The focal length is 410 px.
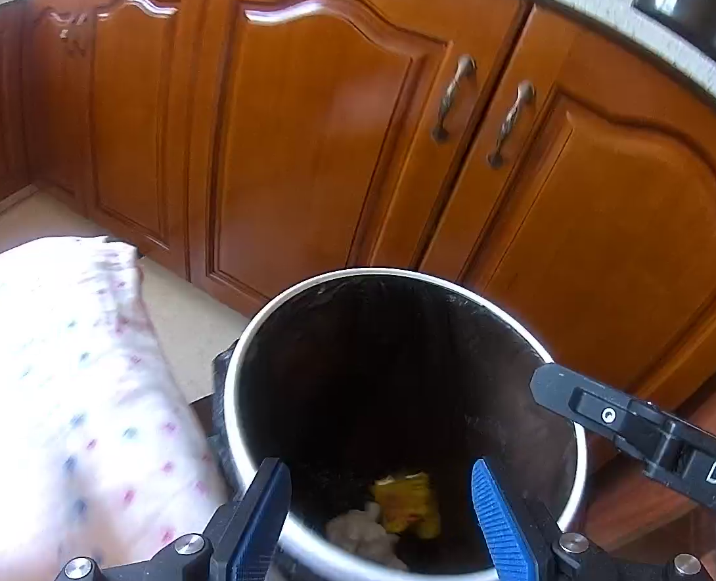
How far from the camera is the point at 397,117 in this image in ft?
1.509

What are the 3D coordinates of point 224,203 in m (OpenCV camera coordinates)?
(-0.226, -0.155, 0.670)

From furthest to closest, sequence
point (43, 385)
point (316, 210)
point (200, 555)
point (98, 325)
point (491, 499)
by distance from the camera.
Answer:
1. point (316, 210)
2. point (98, 325)
3. point (43, 385)
4. point (491, 499)
5. point (200, 555)

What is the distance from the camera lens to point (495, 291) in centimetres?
50.0

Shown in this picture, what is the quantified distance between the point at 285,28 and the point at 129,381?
0.490m

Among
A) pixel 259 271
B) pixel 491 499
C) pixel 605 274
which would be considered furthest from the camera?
pixel 259 271

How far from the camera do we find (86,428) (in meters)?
0.151

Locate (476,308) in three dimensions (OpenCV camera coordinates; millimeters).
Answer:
(78, 11, 265)

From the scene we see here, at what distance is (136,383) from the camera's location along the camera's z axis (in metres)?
0.178

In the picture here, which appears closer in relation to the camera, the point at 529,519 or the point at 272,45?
the point at 529,519

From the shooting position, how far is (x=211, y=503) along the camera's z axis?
0.477 feet

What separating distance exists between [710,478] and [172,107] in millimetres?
802

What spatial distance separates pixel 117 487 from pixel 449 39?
476mm

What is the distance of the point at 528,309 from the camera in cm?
48.8

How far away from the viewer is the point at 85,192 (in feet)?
2.980

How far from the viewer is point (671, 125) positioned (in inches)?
12.15

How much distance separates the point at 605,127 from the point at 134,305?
0.445 meters

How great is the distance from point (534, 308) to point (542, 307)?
11mm

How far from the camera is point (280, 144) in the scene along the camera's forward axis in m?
0.558

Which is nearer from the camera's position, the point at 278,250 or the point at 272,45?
the point at 272,45

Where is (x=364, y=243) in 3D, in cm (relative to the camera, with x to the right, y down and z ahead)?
(0.9, -6.6, 56.9)

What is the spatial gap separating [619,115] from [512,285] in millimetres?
249

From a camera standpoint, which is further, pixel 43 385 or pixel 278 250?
pixel 278 250
